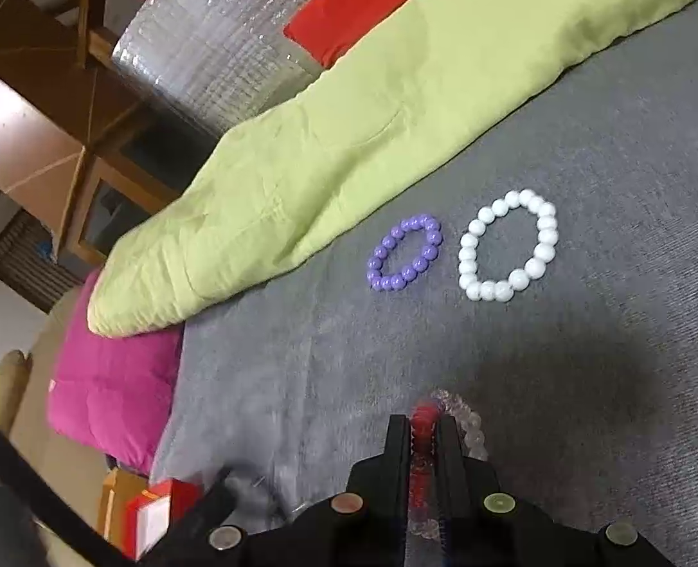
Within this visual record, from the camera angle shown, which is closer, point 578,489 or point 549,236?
point 578,489

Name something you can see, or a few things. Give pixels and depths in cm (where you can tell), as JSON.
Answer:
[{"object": "purple bead bracelet", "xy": [405, 260]}, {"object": "white bead bracelet", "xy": [508, 246]}, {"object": "magenta pillow", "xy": [115, 391], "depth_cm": 53.5}, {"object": "long green pillow", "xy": [385, 95], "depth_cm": 32.3}]

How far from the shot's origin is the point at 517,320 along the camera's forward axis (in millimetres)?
165

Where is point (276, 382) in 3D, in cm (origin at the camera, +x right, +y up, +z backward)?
(-6.2, -8.0, -31.8)

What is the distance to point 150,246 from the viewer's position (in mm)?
483

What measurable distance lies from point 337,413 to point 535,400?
0.424 ft

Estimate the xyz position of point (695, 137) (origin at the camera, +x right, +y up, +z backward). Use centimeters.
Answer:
(16.7, 8.1, -13.0)

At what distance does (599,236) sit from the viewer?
152mm

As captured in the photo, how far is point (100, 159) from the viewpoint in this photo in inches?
31.24

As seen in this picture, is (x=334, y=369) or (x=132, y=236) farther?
(x=132, y=236)

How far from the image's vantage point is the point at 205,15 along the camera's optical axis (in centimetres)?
73.0

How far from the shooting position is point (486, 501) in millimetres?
70

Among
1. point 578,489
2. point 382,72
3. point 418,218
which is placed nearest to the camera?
point 578,489

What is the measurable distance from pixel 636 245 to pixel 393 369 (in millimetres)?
141

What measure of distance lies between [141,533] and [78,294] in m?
0.853

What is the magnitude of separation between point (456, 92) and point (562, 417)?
261 millimetres

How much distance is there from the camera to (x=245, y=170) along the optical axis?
417mm

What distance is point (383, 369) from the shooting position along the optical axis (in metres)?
0.220
